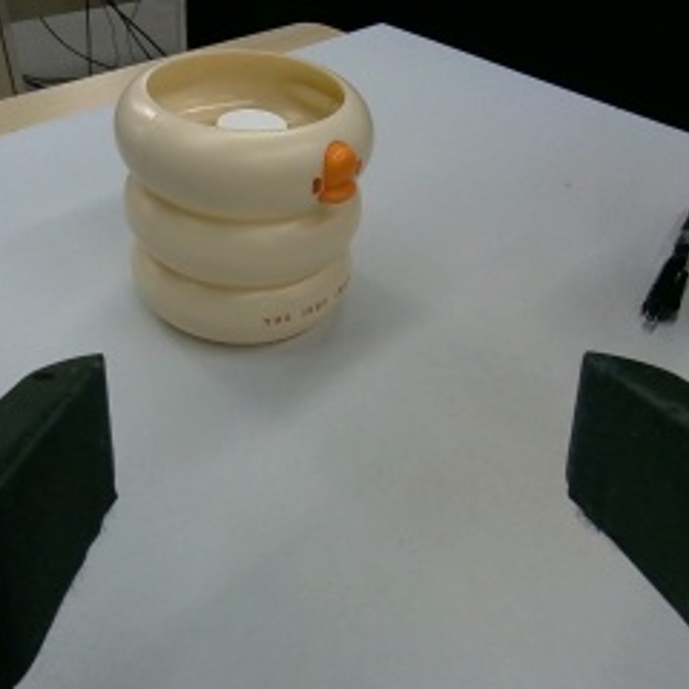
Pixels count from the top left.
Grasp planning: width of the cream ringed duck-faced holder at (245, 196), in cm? Just about 9.4 cm.
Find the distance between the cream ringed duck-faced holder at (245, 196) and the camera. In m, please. That's 0.220 m.
